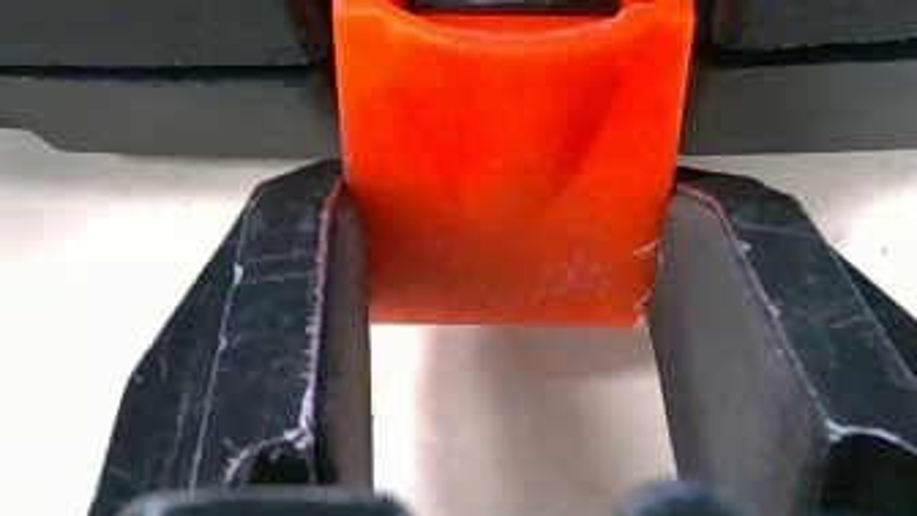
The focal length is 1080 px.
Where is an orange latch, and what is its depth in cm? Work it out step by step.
Position in the image: (506, 118)
Edges: (342, 129), (678, 129)
Span in pixels = 678 − 342 = 336 px
True span ≈ 2.8 cm
Depth = focal length × true span / span in pixels = 1080 × 2.8 / 336 = 9.0 cm
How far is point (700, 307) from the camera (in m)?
0.089
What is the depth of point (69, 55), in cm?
10.3
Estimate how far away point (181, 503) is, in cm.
5.9
